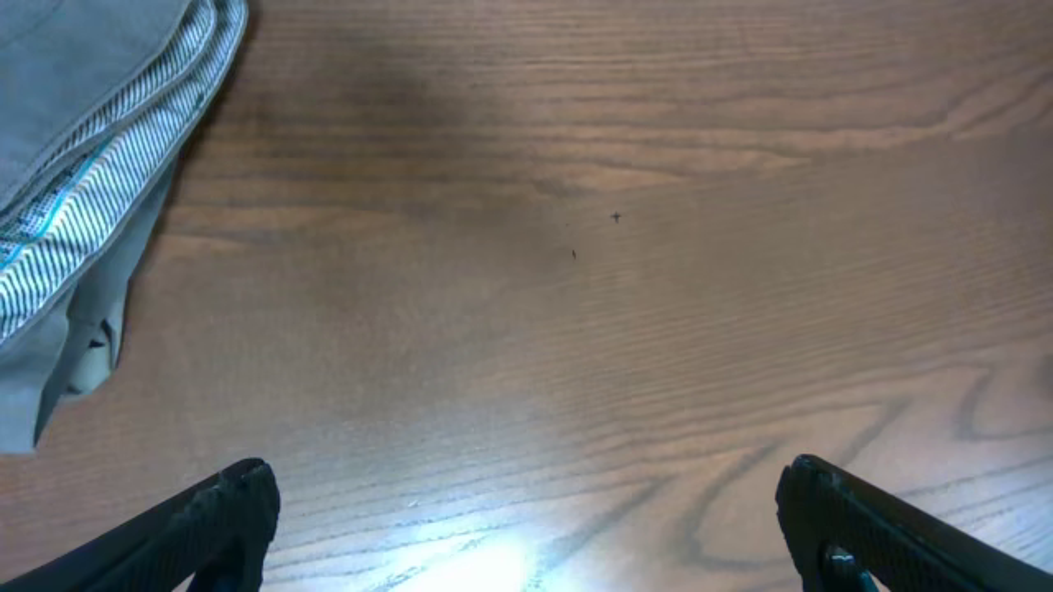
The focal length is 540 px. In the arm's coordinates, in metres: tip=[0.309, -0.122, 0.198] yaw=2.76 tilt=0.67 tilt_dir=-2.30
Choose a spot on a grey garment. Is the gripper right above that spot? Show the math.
Grey garment: at (50, 360)
Going straight down, the gripper lands at: (428, 419)
Gap right in the picture ≈ -0.146 m
Gap up in the picture ≈ 0.025 m
Picture right, in the arm's axes = (cos(yaw), sin(yaw)) = (cos(2.76), sin(2.76)) = (-0.928, 0.372)
Picture up, in the arm's axes = (-sin(yaw), cos(yaw)) = (-0.372, -0.928)
Move = gap right × picture right + gap up × picture up = -0.146 × (-0.928, 0.372) + 0.025 × (-0.372, -0.928) = (0.126, -0.078) m
Target = tip + move = (0.309, -0.122) + (0.126, -0.078) = (0.435, -0.200) m
Length of the move = √(0.126² + (-0.078)²) = 0.148 m
Lined up (within 0.02 m)? 0.148 ≥ 0.02, so no
